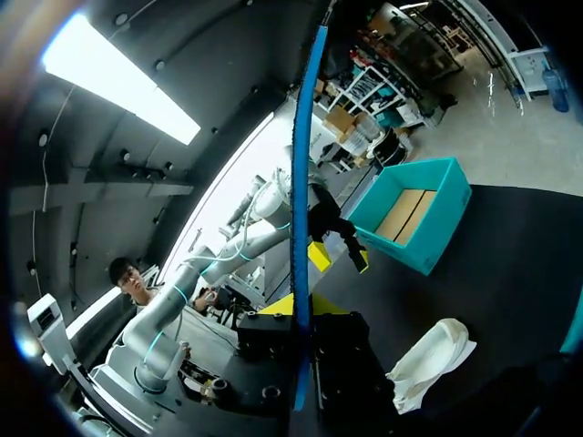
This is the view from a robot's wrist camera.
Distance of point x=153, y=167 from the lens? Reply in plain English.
Point x=153, y=167 appears at a camera distance of 8.9 feet.
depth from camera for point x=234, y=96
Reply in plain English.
By my estimate, point x=234, y=96 is 11.6 feet from the camera.
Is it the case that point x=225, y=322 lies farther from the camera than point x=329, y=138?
No.
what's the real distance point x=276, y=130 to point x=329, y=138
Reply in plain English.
The distance of point x=276, y=130 from point x=329, y=138 is about 4.5 feet.
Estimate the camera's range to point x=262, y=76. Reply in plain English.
Point x=262, y=76 is at a depth of 12.2 feet.
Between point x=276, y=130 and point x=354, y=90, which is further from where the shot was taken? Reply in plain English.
Ranking point x=354, y=90 and point x=276, y=130 by depth, the farther comes out as point x=276, y=130.
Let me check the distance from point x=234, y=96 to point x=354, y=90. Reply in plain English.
Point x=234, y=96 and point x=354, y=90 are 8.8 feet apart.
